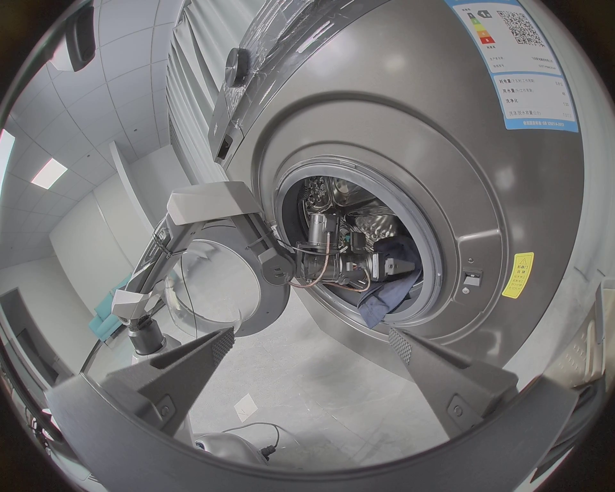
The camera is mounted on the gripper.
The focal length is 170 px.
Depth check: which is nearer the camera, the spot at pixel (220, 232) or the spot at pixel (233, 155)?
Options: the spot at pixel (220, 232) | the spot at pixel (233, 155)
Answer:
the spot at pixel (233, 155)
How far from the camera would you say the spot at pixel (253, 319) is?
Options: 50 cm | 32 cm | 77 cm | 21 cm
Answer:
50 cm
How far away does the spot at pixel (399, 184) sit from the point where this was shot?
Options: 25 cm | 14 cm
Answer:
14 cm
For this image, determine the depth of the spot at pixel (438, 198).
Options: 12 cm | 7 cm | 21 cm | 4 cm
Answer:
12 cm
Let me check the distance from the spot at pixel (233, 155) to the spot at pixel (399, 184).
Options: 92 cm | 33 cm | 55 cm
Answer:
33 cm
